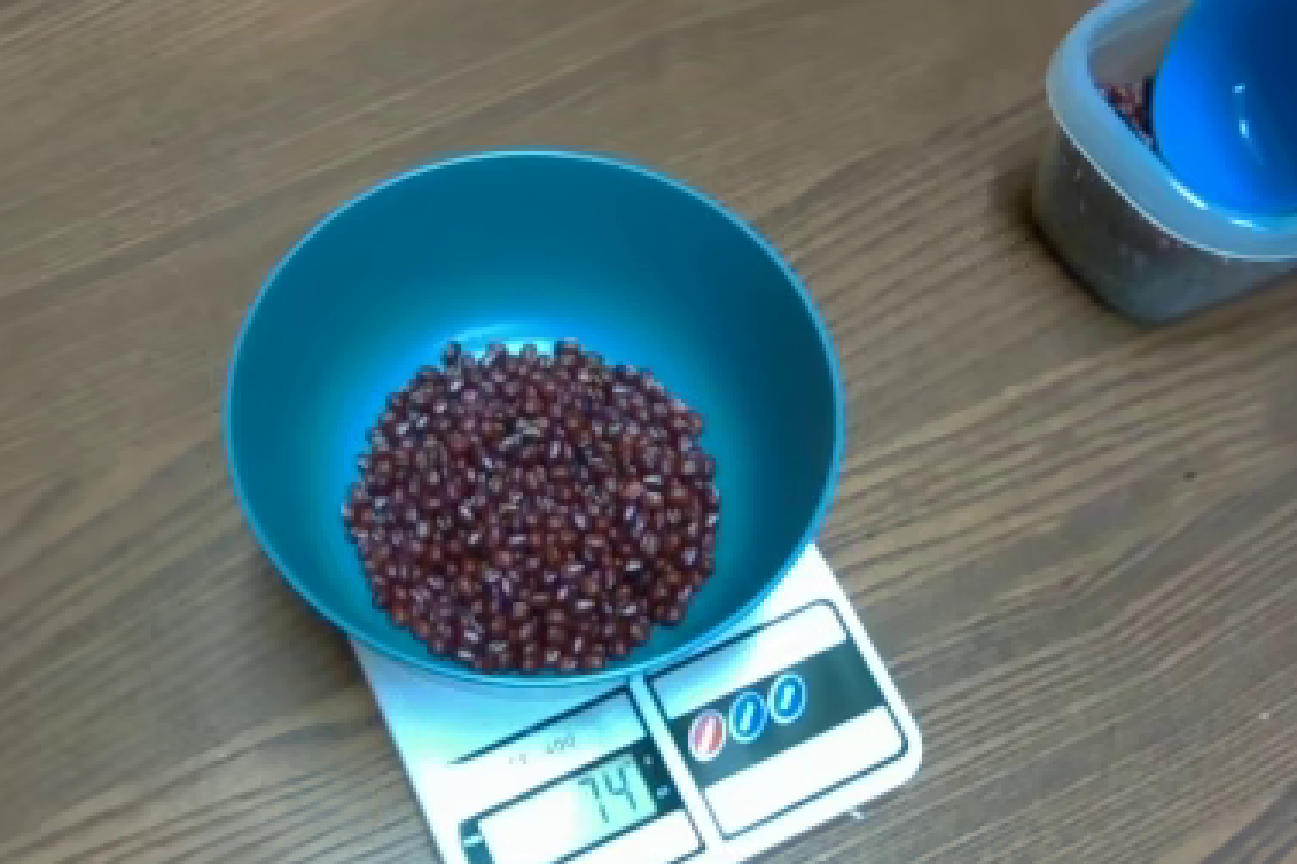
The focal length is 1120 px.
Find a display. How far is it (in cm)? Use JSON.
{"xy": [593, 803], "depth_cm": 34.3}
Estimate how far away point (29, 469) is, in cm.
41.3
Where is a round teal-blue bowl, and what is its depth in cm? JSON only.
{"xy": [507, 249], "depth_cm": 36.1}
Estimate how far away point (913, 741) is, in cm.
35.1
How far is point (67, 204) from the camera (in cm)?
46.4
